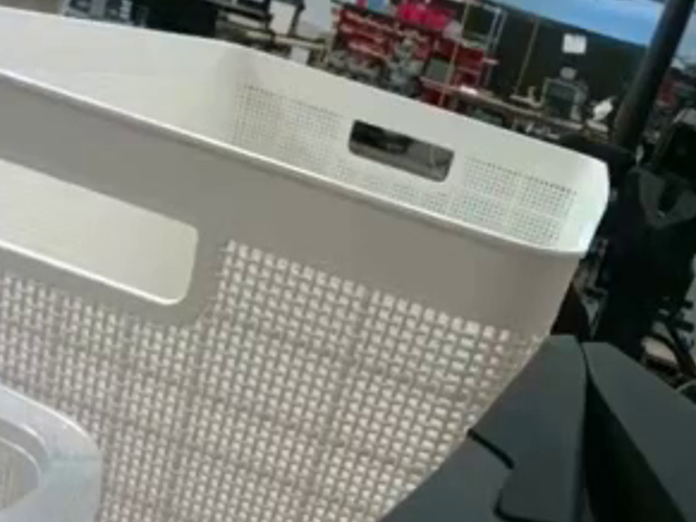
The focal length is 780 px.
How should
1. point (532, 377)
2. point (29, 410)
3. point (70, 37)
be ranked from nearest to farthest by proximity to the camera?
point (532, 377) → point (29, 410) → point (70, 37)

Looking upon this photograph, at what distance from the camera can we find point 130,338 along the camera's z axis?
24.9cm

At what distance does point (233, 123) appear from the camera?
0.55 meters

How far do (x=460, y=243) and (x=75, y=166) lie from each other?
11.1 cm

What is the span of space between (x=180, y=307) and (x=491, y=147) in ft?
0.95

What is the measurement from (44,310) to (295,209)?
0.09m

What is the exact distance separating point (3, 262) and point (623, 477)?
222 millimetres

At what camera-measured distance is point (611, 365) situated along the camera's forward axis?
9.2cm

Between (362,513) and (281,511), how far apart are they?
0.03 m

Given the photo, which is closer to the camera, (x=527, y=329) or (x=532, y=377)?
(x=532, y=377)

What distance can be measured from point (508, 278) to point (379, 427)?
0.199ft

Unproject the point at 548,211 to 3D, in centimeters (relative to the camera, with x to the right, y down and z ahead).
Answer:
(12.4, -3.0, 46.8)

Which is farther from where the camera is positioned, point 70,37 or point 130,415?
point 70,37

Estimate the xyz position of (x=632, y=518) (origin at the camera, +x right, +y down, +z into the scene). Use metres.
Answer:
(0.028, 0.026, 0.075)

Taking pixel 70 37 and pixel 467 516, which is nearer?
pixel 467 516

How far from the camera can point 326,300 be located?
8.78 inches

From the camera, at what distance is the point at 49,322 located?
0.845 ft

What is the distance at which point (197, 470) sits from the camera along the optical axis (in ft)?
0.84

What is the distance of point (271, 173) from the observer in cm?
21.5

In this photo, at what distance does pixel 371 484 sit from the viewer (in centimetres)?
23.6

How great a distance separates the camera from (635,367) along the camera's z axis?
91 millimetres

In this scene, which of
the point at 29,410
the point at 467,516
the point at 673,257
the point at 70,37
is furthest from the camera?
the point at 673,257

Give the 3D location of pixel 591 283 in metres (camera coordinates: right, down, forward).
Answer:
(0.231, 0.022, 0.712)
